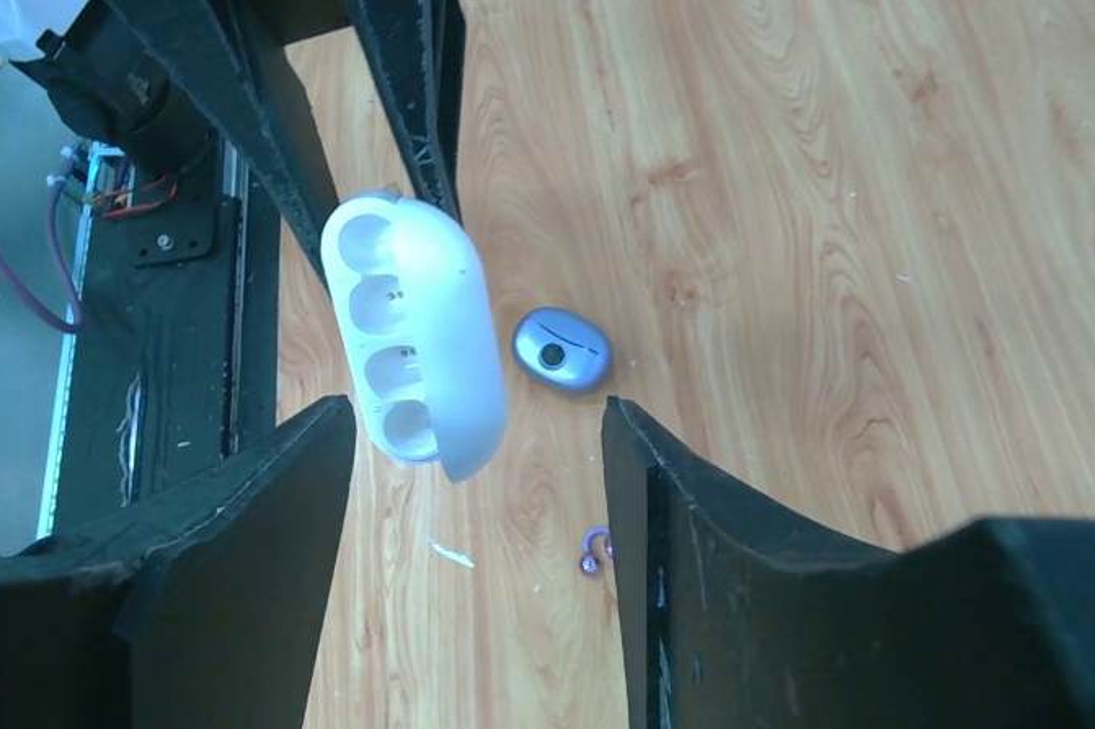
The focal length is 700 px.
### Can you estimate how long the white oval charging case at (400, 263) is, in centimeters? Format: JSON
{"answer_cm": 6.5}

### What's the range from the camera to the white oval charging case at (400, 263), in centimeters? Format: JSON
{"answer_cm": 14.3}

